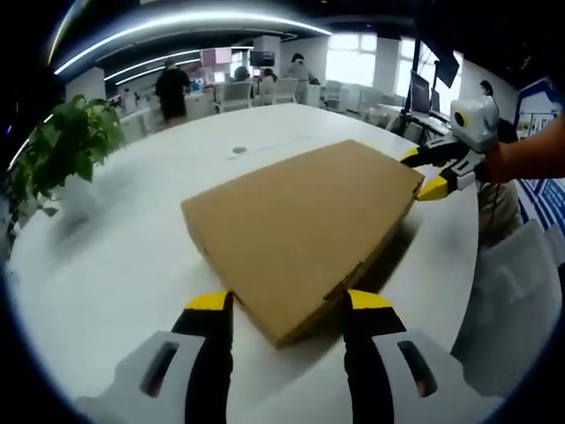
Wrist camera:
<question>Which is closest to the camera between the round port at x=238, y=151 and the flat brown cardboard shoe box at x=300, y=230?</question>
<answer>flat brown cardboard shoe box</answer>
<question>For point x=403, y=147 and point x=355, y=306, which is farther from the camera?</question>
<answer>point x=403, y=147</answer>
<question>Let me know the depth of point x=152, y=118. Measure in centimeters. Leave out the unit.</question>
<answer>207.1</answer>
